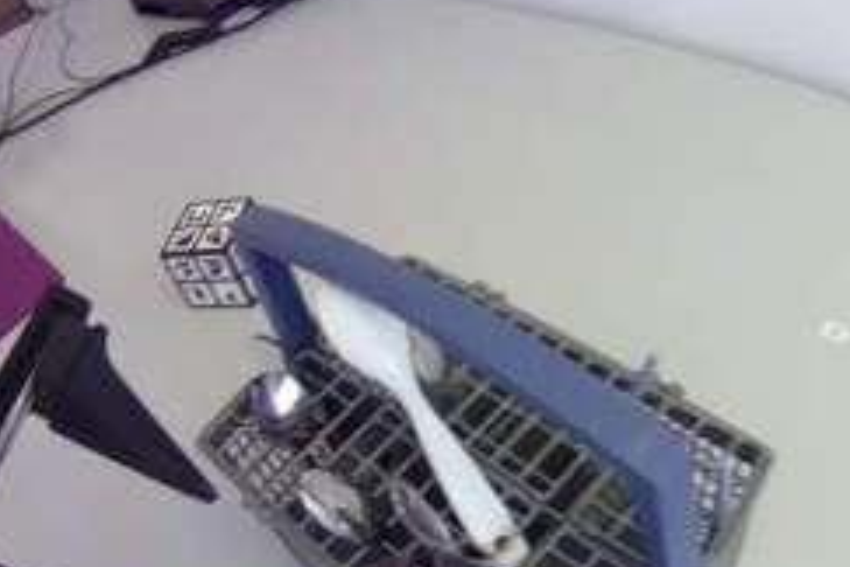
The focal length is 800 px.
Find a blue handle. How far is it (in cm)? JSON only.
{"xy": [288, 243], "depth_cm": 28.9}
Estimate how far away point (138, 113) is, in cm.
87.2
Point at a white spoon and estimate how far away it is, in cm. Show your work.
Location: (365, 334)
Opposite edges: (331, 284), (526, 553)
Apparent size = sqrt((526 - 331)^2 + (553 - 284)^2) = 332 px
Real size ≈ 12.3 cm
Depth = focal length * real size / apparent size = 800 * 12.3 / 332 = 29.6 cm
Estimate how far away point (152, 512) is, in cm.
49.5
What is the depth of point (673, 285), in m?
0.52
